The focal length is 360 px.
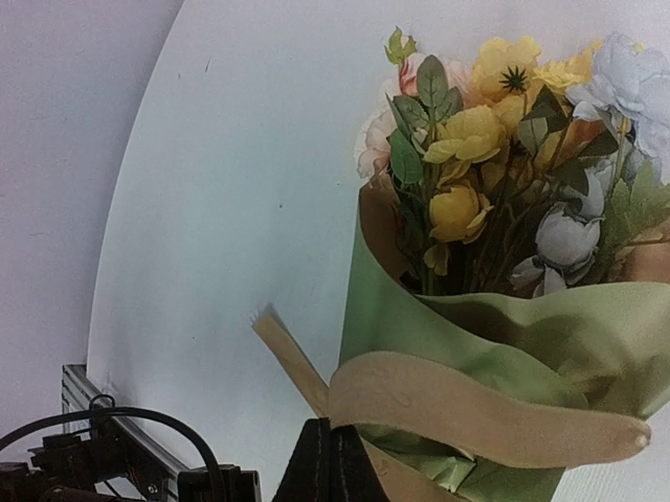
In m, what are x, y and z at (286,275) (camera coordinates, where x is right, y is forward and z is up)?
(-0.038, 0.333, -0.022)

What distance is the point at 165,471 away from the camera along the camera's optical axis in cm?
36.1

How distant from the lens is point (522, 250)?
0.202 meters

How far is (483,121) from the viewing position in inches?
8.20

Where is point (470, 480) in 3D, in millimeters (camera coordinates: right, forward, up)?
(90, 183, -144)

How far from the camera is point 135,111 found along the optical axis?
52.5 cm

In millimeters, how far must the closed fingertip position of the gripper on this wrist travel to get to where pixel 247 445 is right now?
294

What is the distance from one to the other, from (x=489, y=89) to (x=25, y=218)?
1.907 feet

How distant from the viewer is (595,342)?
0.135 meters

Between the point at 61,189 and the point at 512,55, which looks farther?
the point at 61,189

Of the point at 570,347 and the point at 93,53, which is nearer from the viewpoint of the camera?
the point at 570,347

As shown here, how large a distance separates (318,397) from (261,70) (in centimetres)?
36.1

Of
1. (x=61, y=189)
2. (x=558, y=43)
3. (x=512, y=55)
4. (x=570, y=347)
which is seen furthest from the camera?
(x=61, y=189)

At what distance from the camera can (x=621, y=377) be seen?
0.446ft

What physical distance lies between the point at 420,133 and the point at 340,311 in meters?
0.159

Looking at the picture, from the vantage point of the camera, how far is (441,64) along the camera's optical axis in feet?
0.714

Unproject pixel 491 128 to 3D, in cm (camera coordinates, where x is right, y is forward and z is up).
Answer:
(10.6, 20.8, 8.0)

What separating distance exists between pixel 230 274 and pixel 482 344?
11.04 inches

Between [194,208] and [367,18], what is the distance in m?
0.292

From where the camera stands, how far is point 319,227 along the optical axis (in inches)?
12.69

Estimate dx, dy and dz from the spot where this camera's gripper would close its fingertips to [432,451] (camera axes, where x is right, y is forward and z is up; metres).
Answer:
(0.066, 0.108, -0.078)

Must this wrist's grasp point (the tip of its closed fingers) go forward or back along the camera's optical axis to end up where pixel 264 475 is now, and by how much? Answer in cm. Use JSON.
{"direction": "back", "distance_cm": 2.9}

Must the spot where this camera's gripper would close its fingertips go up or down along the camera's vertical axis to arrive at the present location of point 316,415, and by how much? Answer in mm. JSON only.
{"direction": "down", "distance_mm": 96}

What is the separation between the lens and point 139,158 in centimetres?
47.8

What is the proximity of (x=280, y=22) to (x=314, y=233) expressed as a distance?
0.283 m

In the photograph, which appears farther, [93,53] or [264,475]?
[93,53]

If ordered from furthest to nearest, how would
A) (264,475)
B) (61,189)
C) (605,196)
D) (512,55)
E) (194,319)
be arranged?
1. (61,189)
2. (194,319)
3. (512,55)
4. (605,196)
5. (264,475)
